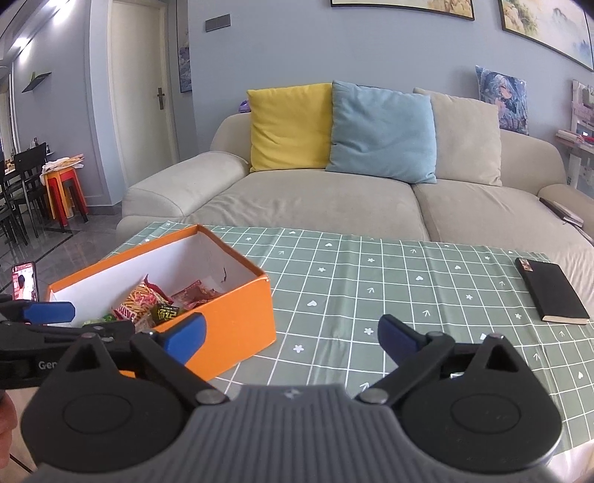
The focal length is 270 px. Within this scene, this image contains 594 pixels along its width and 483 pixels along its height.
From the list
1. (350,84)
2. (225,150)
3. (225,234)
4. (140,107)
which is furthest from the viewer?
(140,107)

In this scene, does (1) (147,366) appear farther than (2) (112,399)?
Yes

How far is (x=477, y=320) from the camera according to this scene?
37.2 centimetres

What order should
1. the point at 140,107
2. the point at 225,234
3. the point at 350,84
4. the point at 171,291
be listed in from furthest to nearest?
the point at 140,107 > the point at 350,84 > the point at 225,234 > the point at 171,291

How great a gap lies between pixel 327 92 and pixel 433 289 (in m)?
0.952

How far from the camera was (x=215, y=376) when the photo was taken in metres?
0.323

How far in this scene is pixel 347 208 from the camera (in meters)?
0.767

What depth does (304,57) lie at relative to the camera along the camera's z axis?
4.009 ft

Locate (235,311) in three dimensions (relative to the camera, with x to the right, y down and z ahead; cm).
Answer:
(-6.5, 6.9, 30.6)

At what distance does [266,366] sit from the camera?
1.118 feet

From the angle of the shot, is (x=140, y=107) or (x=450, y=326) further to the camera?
(x=140, y=107)

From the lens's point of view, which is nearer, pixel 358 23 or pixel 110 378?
pixel 110 378

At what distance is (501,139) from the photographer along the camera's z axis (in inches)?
38.41

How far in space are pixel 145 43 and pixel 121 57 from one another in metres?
0.401

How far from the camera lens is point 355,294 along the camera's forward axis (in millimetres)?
458

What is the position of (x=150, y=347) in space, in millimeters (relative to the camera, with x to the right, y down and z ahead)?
(-45, 31, 76)

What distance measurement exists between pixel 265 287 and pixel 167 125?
2976 millimetres

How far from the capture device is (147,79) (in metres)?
2.098

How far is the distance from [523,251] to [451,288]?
331 millimetres

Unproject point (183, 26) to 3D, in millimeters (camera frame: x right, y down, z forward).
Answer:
(-1132, -2303, 2004)

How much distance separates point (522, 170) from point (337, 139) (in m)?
0.942

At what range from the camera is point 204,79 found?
1.398 meters

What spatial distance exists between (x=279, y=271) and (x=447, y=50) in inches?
56.23
